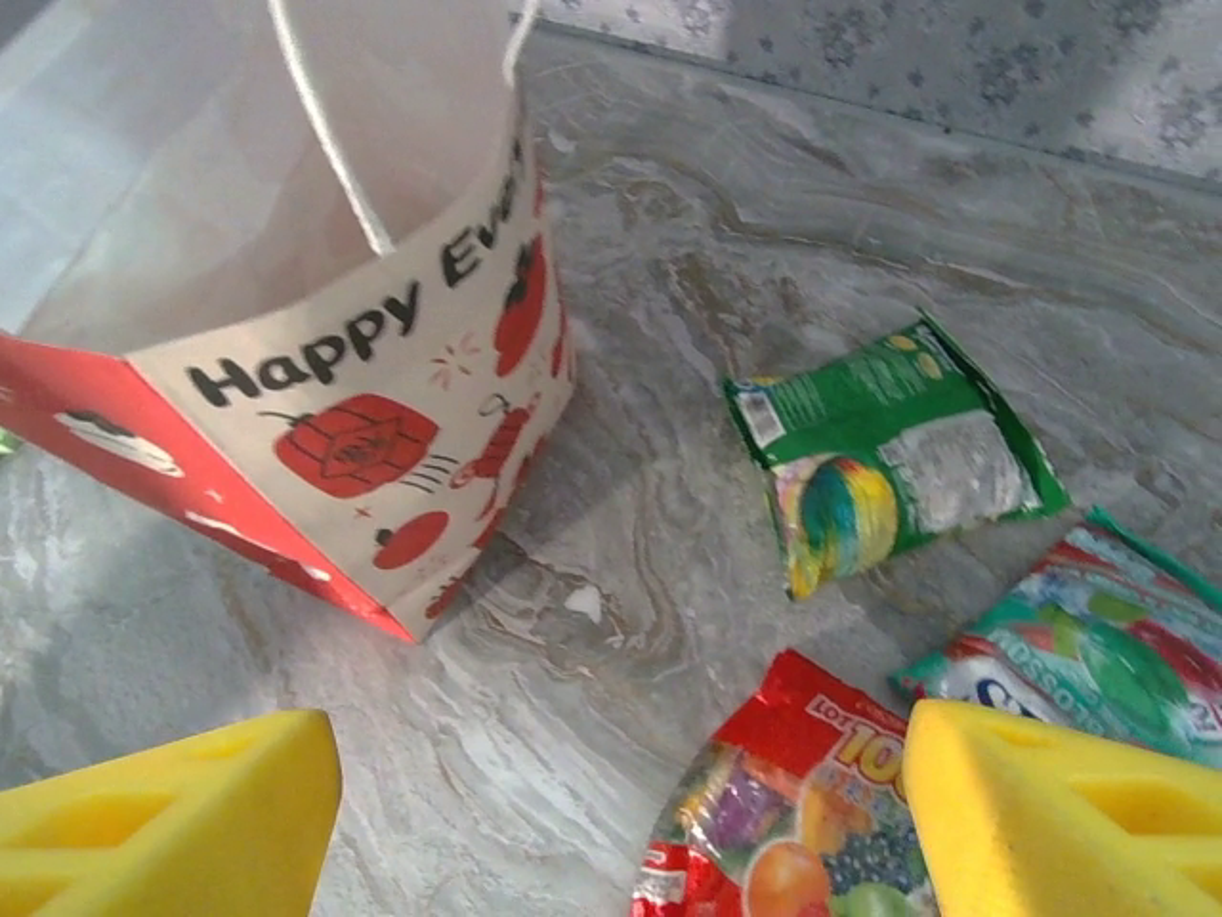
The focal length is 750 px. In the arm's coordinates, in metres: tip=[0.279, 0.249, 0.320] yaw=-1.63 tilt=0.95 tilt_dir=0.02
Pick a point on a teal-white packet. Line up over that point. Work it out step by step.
Teal-white packet: pixel (1070, 660)
Spot straight below the gripper: (693, 829)
Offset right in the image ≈ 0.174 m
Offset up in the image ≈ 0.064 m
Image right, in the arm's axes = (cos(yaw), sin(yaw)) = (cos(-1.63), sin(-1.63)) = (-0.059, -0.998)
Image up, in the arm's axes = (-sin(yaw), cos(yaw)) = (0.998, -0.059)
Move = offset right * image right + offset up * image up = 0.174 * (-0.059, -0.998) + 0.064 * (0.998, -0.059) = (0.054, -0.177) m
Target = tip + move = (0.279, 0.249) + (0.054, -0.177) = (0.333, 0.072) m
Length of the move = sqrt(0.054^2 + (-0.177)^2) = 0.185 m
Lined up before moving (within 0.02 m)? 0.185 >= 0.02, so no
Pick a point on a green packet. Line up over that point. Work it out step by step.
Green packet: pixel (888, 449)
Spot straight below the gripper: (693, 829)
Offset right in the image ≈ 0.112 m
Offset up in the image ≈ 0.172 m
Image right, in the arm's axes = (cos(yaw), sin(yaw)) = (cos(-1.63), sin(-1.63)) = (-0.059, -0.998)
Image up, in the arm's axes = (-sin(yaw), cos(yaw)) = (0.998, -0.059)
Move = offset right * image right + offset up * image up = 0.112 * (-0.059, -0.998) + 0.172 * (0.998, -0.059) = (0.165, -0.122) m
Target = tip + move = (0.279, 0.249) + (0.165, -0.122) = (0.444, 0.127) m
Length of the move = sqrt(0.165^2 + (-0.122)^2) = 0.205 m
Lined up before moving (within 0.02 m)? 0.205 >= 0.02, so no
